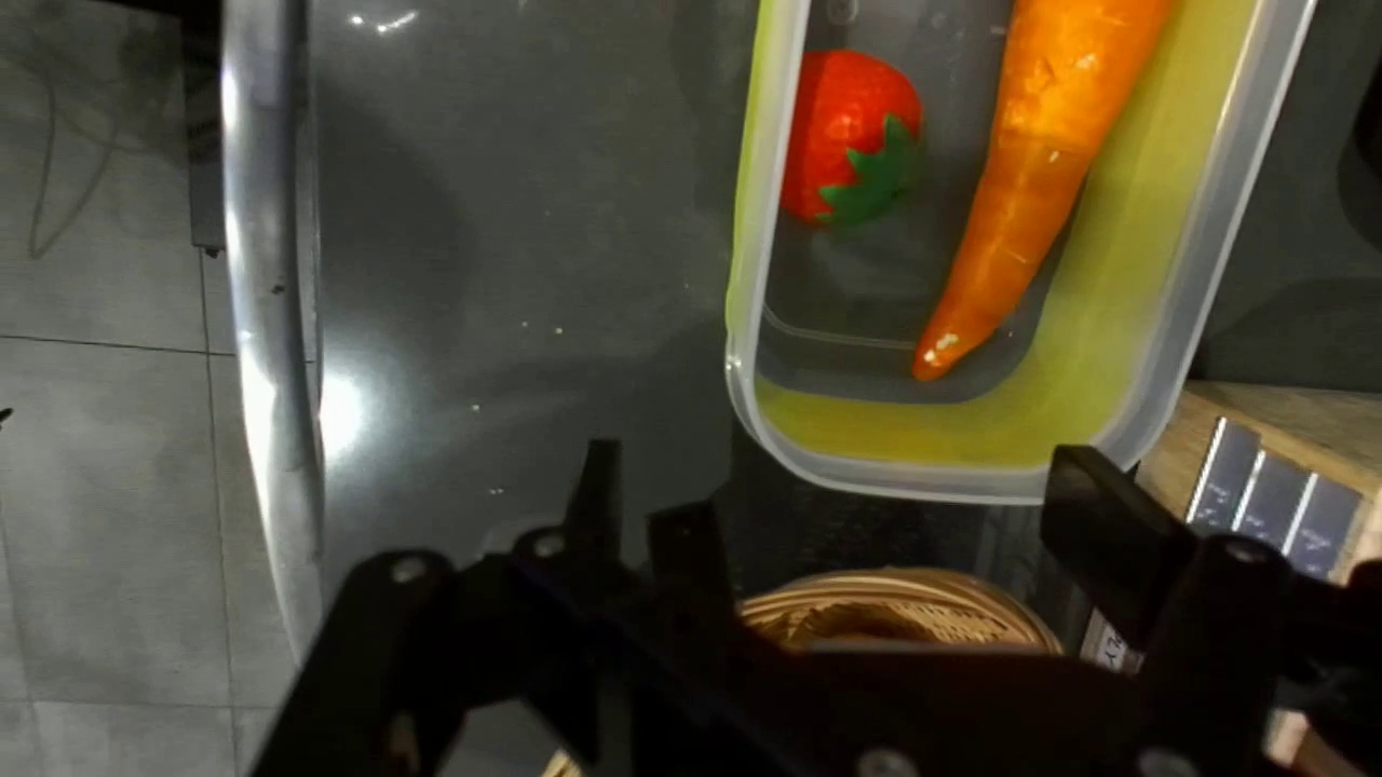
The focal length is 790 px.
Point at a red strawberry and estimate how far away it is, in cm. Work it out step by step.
Location: (848, 130)
Edge pixels: (843, 226), (870, 56)
Apparent span = sqrt((870 - 843)^2 + (226 - 56)^2) = 172 px
Real span: about 4.1 cm
Depth = focal length * real span / apparent span = 790 * 4.1 / 172 = 18.8 cm
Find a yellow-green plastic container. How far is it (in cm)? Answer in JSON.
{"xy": [896, 437], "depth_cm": 22.2}
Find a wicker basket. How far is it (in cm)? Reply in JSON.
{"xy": [896, 595], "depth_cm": 21.0}
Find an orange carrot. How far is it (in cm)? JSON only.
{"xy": [1037, 183], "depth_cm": 21.3}
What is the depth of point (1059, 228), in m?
0.222
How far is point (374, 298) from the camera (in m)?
0.240
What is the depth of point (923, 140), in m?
0.238
